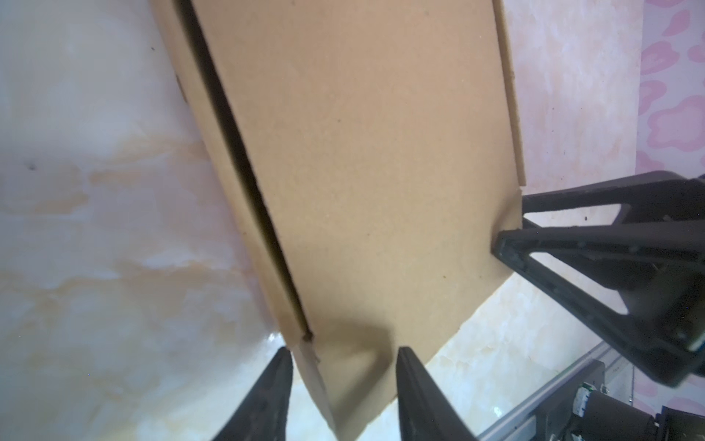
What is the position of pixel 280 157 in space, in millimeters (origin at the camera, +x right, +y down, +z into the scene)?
(-18, -17, 71)

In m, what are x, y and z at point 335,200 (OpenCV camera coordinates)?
(-0.003, -0.006, 0.081)

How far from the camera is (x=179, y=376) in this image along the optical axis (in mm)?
107

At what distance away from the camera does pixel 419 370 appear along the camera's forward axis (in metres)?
0.078

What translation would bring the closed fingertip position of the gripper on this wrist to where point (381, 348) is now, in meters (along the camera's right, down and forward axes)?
(0.015, -0.005, 0.001)

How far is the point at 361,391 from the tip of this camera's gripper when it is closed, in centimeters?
1.2

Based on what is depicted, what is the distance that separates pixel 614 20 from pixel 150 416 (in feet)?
2.168

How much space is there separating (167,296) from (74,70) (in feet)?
0.276

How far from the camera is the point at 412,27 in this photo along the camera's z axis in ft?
0.319

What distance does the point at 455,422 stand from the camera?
6.0 centimetres

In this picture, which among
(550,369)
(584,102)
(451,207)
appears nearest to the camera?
(451,207)

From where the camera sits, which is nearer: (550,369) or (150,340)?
(150,340)

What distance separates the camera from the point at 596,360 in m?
0.371

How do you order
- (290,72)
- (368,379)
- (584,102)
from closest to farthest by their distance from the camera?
(290,72) → (368,379) → (584,102)

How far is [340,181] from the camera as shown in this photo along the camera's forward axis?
0.082 m

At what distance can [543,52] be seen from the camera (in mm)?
263

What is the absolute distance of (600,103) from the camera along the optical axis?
354mm

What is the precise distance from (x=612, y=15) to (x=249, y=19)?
568 mm

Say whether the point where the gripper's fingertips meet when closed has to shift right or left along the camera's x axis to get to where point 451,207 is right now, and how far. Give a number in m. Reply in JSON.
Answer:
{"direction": "right", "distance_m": 0.050}

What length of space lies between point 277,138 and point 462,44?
0.101m

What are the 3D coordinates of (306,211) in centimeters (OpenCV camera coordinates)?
(-1.2, -0.3, 7.6)

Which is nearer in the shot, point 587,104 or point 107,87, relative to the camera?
point 107,87

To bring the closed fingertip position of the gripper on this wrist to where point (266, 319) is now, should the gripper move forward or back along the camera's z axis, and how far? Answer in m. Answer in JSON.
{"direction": "forward", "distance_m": 0.031}

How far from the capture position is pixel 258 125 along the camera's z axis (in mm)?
68

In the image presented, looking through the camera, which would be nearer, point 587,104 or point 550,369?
point 550,369

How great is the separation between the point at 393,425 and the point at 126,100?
0.225 m

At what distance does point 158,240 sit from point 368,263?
8.6 centimetres
